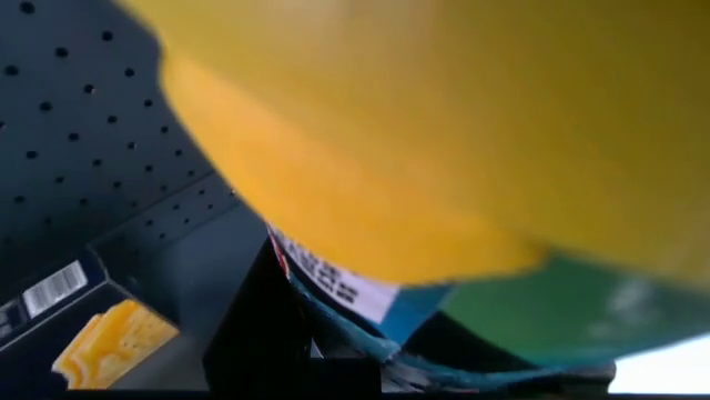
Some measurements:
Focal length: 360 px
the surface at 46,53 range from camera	185 millimetres
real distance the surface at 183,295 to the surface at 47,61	195 millimetres
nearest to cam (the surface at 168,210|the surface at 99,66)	the surface at 99,66
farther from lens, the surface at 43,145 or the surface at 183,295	the surface at 183,295
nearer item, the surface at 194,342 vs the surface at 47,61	the surface at 47,61
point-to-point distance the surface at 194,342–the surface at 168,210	111 millimetres
